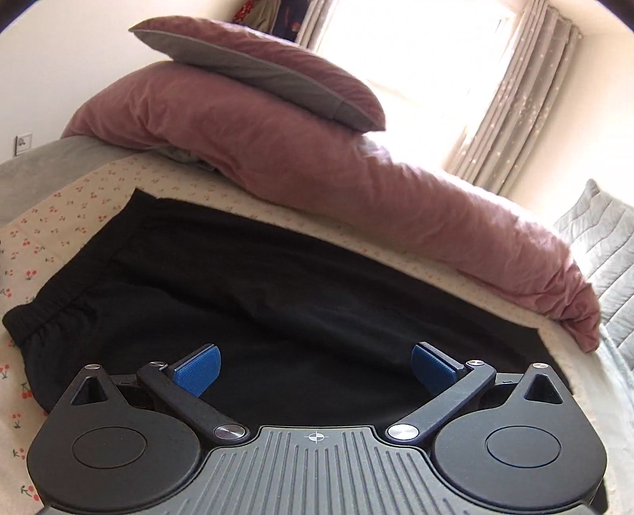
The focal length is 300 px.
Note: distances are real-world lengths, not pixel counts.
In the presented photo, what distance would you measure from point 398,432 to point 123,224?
0.404 metres

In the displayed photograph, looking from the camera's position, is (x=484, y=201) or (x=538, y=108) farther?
(x=538, y=108)

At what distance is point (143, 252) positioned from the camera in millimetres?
314

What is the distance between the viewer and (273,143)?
0.506 metres

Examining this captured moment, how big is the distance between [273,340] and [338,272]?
17.9 cm

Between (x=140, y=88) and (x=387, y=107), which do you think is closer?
(x=140, y=88)

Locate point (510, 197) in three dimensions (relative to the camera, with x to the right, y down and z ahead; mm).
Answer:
(1737, -699, 2203)

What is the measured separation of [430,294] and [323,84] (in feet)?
1.536

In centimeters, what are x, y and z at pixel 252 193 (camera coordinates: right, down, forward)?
(-13.2, -16.6, 57.2)

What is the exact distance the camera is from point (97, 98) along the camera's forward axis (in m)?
0.475

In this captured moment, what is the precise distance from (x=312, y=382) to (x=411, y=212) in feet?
1.362

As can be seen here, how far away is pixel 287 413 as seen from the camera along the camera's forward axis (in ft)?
0.800

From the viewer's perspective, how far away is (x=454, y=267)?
66.0 centimetres

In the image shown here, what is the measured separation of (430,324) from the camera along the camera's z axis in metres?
0.449

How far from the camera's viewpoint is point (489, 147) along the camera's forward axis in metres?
2.000

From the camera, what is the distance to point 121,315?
0.233 metres

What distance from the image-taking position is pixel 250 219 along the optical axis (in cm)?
43.4

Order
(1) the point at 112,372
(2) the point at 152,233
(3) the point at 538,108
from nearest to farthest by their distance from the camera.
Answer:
(1) the point at 112,372 < (2) the point at 152,233 < (3) the point at 538,108

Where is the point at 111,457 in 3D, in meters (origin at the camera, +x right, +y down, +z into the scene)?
(-0.044, 0.039, 0.043)

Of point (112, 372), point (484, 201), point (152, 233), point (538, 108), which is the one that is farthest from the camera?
point (538, 108)

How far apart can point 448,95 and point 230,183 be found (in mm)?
2376

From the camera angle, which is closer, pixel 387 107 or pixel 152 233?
pixel 152 233

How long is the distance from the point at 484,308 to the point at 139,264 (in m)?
0.662
